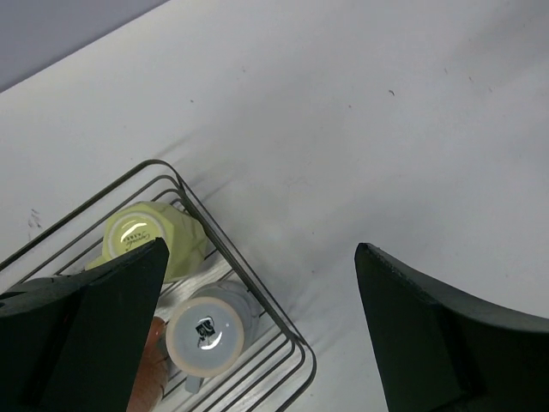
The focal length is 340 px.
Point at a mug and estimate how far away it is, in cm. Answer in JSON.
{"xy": [212, 326], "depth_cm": 28.9}
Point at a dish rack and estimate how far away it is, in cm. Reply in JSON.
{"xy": [275, 371], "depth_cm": 39.4}
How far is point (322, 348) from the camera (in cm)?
40.0
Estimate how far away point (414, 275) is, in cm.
10.5
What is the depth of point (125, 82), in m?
0.442
